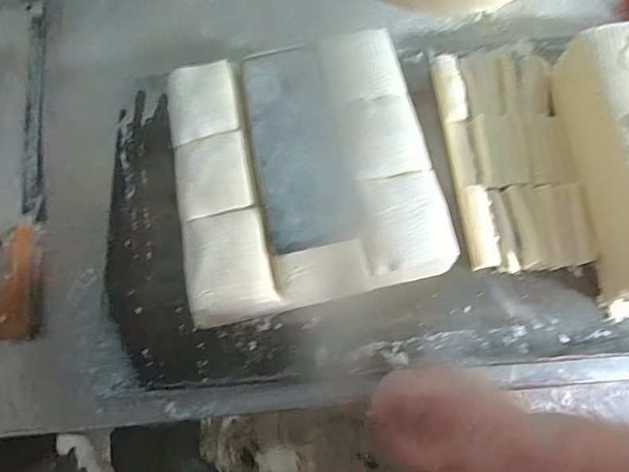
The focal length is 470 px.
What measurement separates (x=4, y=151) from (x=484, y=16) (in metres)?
0.610

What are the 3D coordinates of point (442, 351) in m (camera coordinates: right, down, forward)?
(0.121, 0.109, 0.447)

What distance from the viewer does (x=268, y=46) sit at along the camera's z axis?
600mm

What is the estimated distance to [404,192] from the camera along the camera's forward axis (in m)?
0.399

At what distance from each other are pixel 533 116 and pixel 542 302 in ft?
0.652

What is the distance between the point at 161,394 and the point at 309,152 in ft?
0.881

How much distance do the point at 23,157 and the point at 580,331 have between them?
62.4 cm

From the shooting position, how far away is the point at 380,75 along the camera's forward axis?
0.434 meters

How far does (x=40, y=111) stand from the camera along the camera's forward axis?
0.573 m

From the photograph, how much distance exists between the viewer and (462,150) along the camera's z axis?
494 mm

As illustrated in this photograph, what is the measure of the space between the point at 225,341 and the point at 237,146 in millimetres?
184

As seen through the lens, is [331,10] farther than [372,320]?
Yes

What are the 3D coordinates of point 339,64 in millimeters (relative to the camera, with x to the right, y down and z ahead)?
(24, -162, 438)

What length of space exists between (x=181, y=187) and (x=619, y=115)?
0.402 m

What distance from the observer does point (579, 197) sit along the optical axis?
0.465m

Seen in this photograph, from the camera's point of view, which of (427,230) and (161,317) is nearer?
(427,230)

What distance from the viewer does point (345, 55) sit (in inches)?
17.32

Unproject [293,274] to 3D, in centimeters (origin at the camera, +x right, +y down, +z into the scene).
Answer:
(-1.7, 3.1, 38.6)

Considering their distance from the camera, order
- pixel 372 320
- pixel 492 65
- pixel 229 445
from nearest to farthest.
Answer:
pixel 372 320 < pixel 492 65 < pixel 229 445

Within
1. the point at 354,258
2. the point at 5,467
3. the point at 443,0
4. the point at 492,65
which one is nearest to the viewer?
the point at 354,258

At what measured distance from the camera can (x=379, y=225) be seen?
391mm

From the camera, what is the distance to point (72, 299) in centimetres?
51.5

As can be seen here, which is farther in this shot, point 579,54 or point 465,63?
point 465,63
